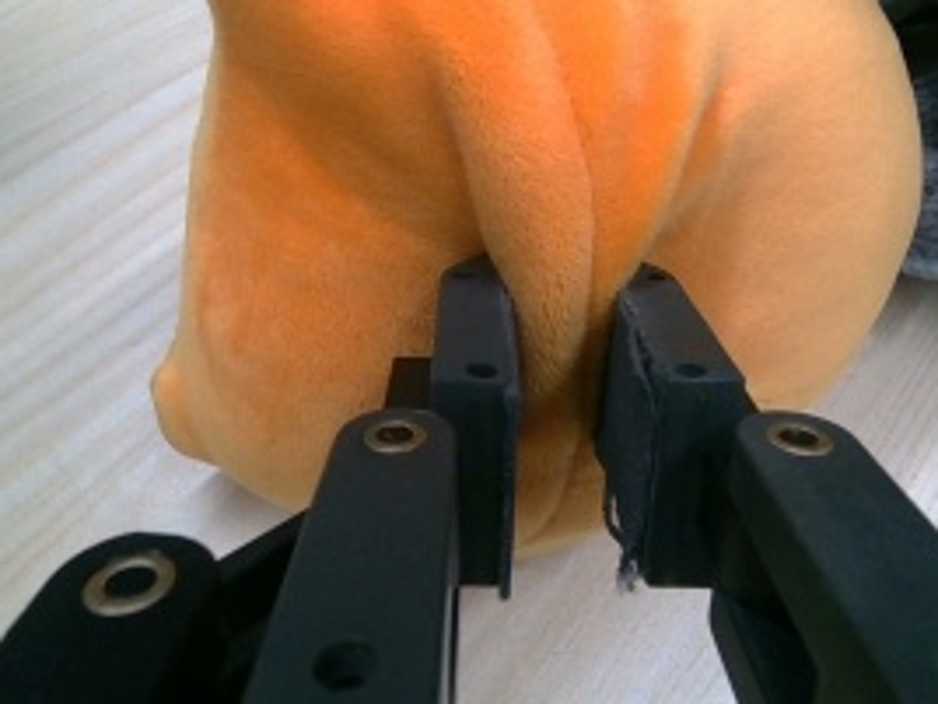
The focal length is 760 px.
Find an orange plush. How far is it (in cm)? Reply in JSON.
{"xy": [533, 127], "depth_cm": 8.1}
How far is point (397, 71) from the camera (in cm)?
9.5
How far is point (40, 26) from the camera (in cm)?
23.8
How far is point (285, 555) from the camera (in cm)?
6.8
